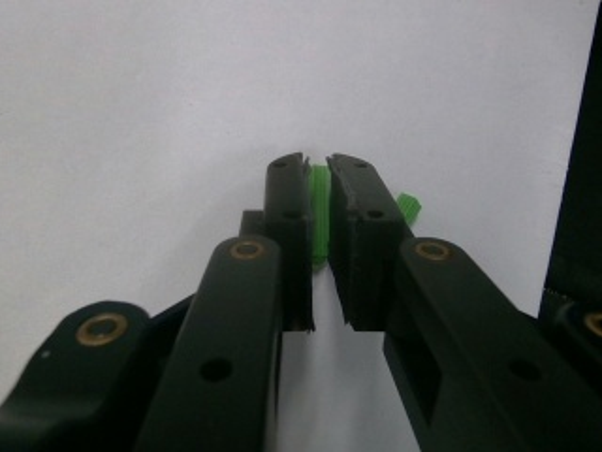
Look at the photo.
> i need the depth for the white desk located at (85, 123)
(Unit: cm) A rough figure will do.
about 11 centimetres
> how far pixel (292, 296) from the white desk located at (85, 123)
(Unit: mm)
about 71 millimetres
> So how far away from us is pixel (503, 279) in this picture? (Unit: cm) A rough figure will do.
about 12 centimetres
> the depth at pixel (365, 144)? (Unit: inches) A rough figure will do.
about 5 inches
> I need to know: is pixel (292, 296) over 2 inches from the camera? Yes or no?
yes
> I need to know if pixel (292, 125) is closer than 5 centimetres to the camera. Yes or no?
no
